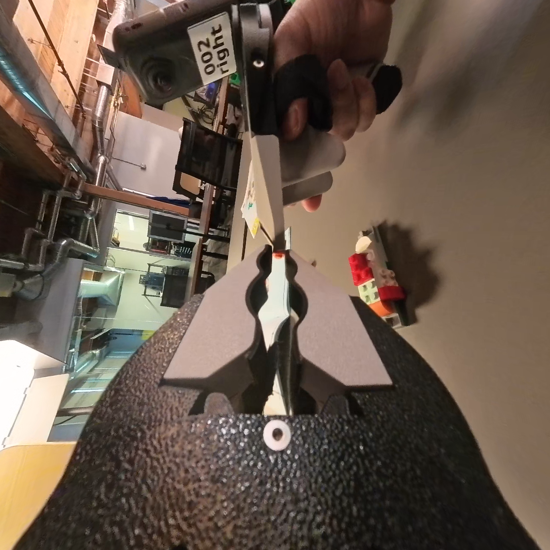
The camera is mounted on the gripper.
far object pixel (33, 169) vs pixel (216, 205): Pixel (33, 169)
pixel (443, 470) depth from viewpoint: 0.05 m
pixel (354, 201) depth estimate: 0.22 m
viewer distance to pixel (182, 296): 3.16 m
